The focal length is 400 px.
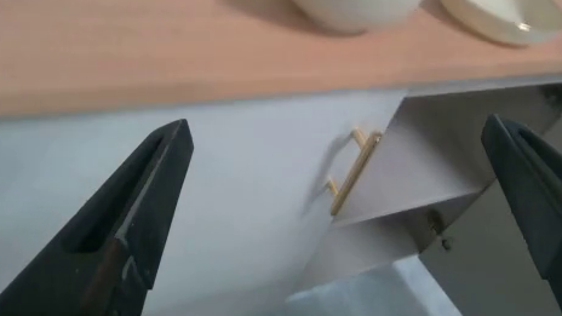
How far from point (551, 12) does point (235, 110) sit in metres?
0.36

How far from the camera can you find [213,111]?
0.30 meters

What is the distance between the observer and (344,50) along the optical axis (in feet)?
1.01

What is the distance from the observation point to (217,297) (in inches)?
26.80

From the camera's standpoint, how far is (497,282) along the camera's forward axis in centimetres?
81.7

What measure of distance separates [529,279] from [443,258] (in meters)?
0.21

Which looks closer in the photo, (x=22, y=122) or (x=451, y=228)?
(x=22, y=122)

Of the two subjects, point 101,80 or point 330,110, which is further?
point 330,110

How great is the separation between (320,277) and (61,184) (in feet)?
2.28

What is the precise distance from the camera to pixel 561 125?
24.76 inches

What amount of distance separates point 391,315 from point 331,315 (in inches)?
6.45

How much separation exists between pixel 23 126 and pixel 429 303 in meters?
1.05

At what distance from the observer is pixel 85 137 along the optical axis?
0.27 metres

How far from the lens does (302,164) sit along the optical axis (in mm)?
404

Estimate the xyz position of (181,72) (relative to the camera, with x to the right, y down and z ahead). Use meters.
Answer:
(-0.064, -0.056, 0.259)

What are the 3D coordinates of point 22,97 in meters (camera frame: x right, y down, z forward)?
(-0.141, -0.033, 0.225)

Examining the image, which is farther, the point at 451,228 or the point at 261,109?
the point at 451,228

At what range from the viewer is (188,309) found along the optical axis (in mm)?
681

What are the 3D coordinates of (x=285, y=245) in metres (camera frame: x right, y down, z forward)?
(0.007, 0.127, 0.581)

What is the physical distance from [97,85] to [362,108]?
21.8 cm

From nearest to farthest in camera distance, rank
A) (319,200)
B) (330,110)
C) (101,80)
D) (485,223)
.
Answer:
(101,80), (330,110), (319,200), (485,223)

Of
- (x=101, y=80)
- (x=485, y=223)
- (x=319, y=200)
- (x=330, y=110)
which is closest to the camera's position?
(x=101, y=80)

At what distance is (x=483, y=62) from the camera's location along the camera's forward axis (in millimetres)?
350
